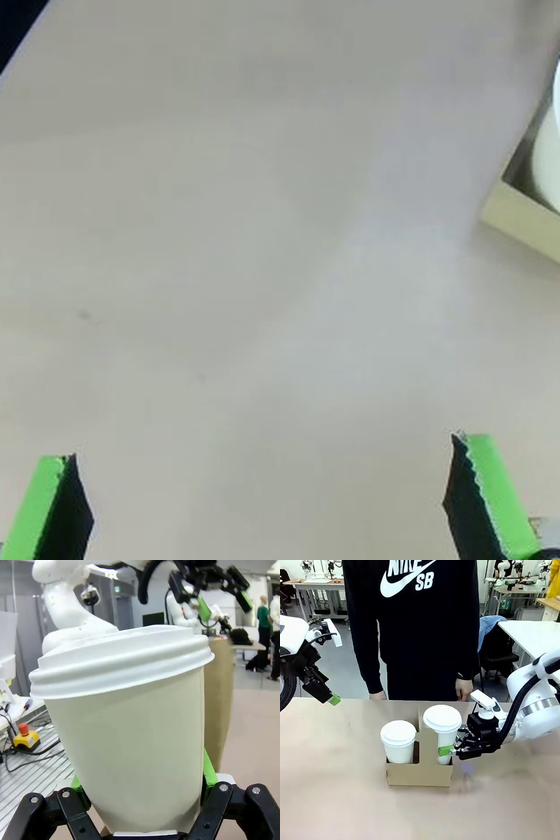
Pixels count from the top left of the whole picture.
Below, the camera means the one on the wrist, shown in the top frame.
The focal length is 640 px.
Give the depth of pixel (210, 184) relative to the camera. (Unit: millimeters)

It's about 419 mm away.

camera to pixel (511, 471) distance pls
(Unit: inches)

That's 14.4 in.

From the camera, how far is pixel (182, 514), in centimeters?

Roughly 39.7 cm from the viewpoint.

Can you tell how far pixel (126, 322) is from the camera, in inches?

I'd say 16.5 in.

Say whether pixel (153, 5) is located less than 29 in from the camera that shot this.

yes

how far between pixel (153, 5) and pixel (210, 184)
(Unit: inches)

Around 5.9 in.

